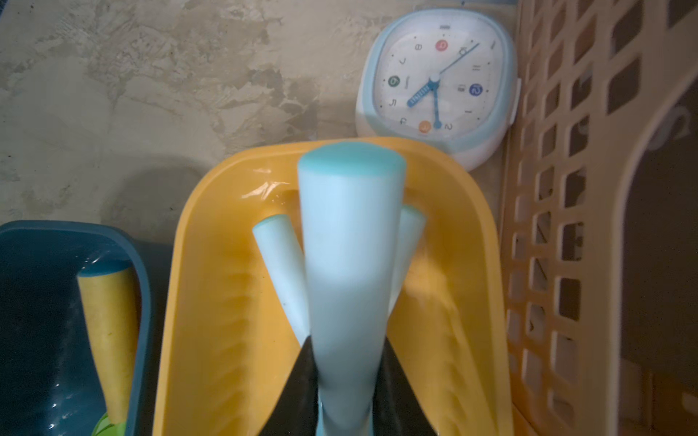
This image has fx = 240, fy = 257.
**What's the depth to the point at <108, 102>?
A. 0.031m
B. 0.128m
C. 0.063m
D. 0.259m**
D. 0.259m

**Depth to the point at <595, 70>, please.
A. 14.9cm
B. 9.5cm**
B. 9.5cm

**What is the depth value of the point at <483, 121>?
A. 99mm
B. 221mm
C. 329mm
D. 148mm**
D. 148mm

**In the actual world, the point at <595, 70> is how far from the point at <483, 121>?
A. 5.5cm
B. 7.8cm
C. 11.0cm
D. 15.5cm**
A. 5.5cm

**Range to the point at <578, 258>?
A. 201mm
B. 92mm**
B. 92mm

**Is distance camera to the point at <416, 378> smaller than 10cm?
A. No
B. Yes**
A. No

